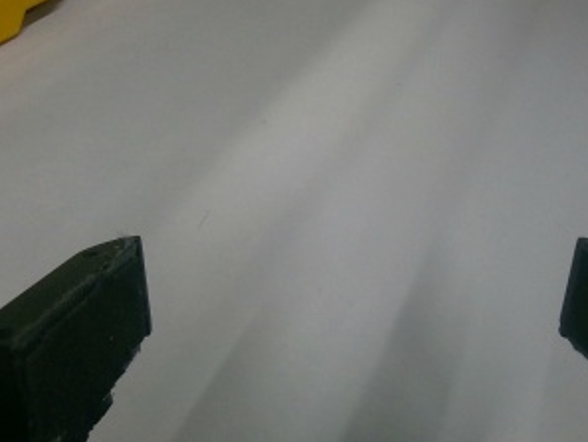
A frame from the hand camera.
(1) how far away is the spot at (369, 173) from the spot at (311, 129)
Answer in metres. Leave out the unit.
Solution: 0.033
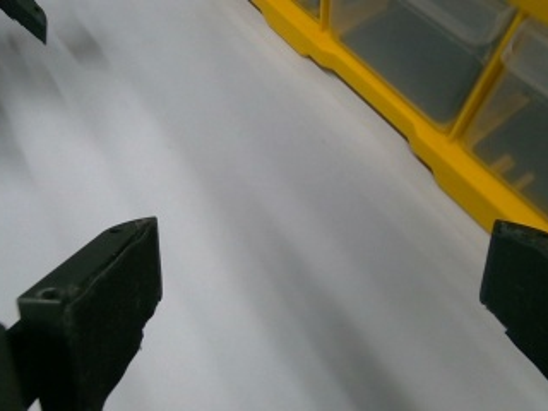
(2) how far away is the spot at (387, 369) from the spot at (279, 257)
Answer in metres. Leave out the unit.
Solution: 0.079
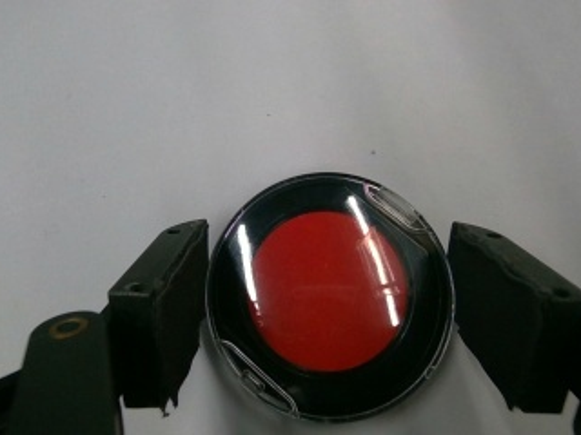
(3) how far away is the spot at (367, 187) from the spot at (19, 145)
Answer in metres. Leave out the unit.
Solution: 0.105
